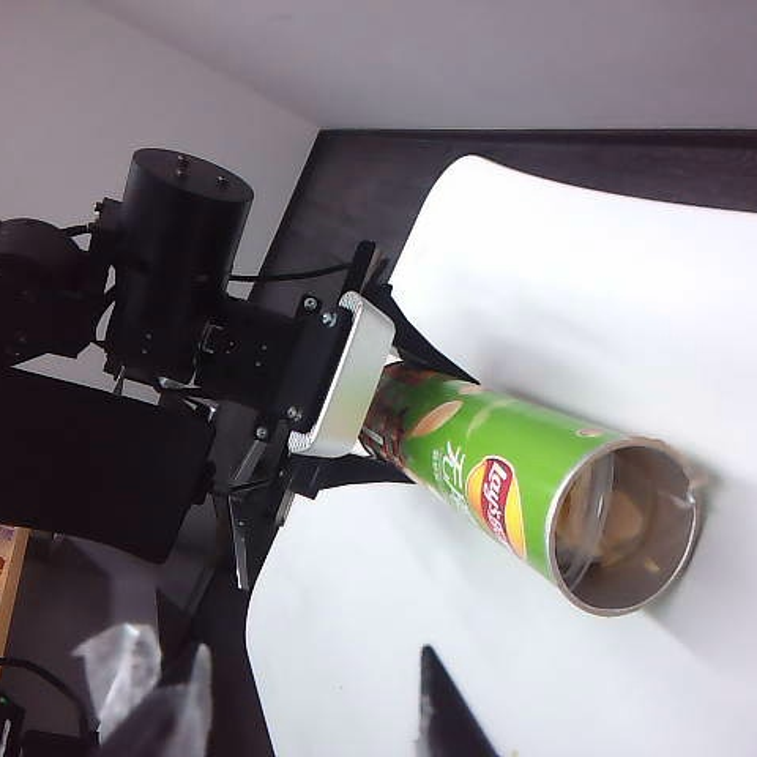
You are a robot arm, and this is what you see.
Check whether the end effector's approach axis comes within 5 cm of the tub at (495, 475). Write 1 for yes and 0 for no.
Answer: 0
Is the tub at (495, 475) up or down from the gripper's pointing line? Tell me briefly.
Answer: The gripper should go down.
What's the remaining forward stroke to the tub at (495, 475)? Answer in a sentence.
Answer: Along the gripper's pointing direction, the tub at (495, 475) lies ahead of the fingertips by 17 cm.
